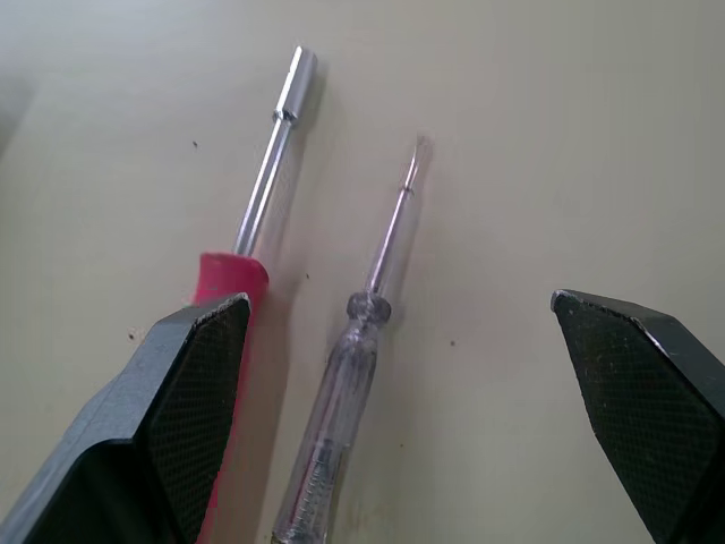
(1) What's the distance between the spot at (688, 525) and the spot at (152, 294)? Use centimetres.
Solution: 13.8 cm
(2) From the camera, how far is the spot at (668, 461)? Use centimetres.
Solution: 6.6 cm
(3) Camera-to-spot at (688, 525) range? Use centimetres.
Solution: 6.2 cm
(4) how far is the spot at (257, 502) from the spot at (248, 138) in real life
Use centimetres.
Solution: 11.9 cm
